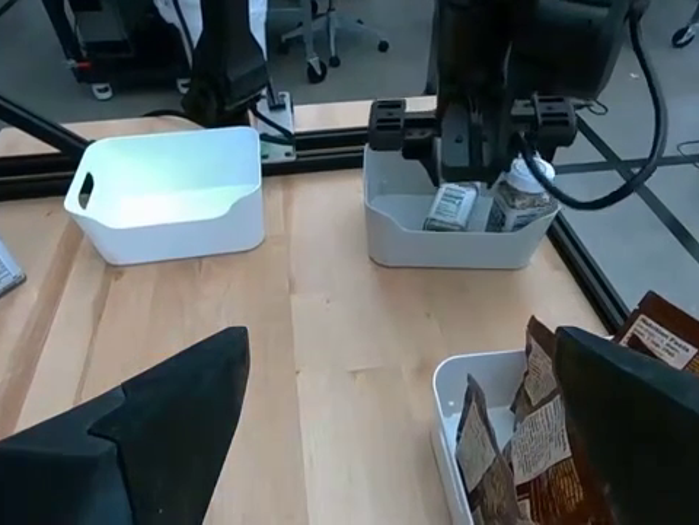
Is the camera closer to the surface at (x=437, y=253) than to the surface at (x=300, y=114)? (yes/no)
yes

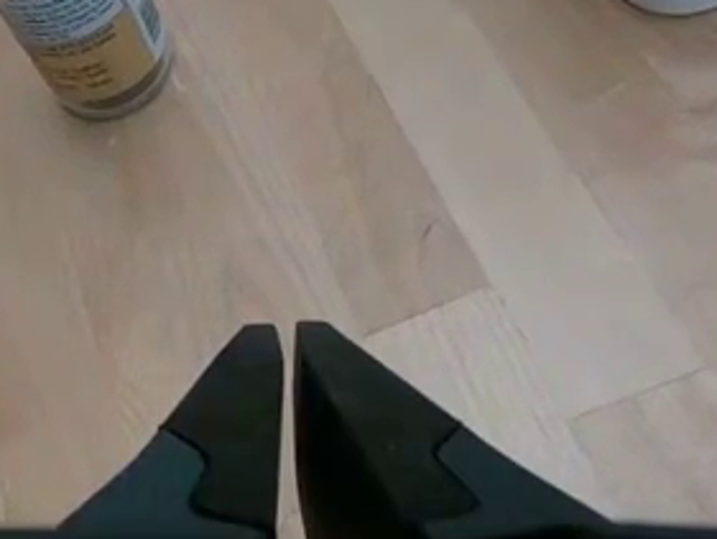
Is the camera closer to the surface at (x=220, y=14) than to the surface at (x=133, y=415)? (yes/no)
no

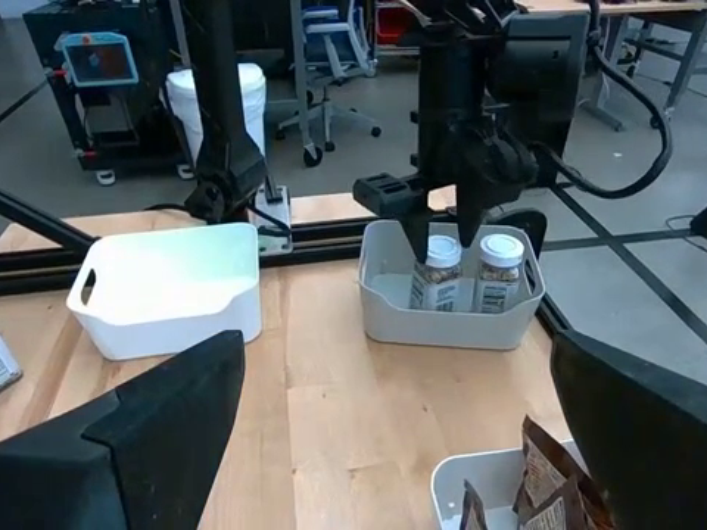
Is the camera closer to the surface at (x=637, y=28) than to the surface at (x=691, y=326)? (yes/no)
no

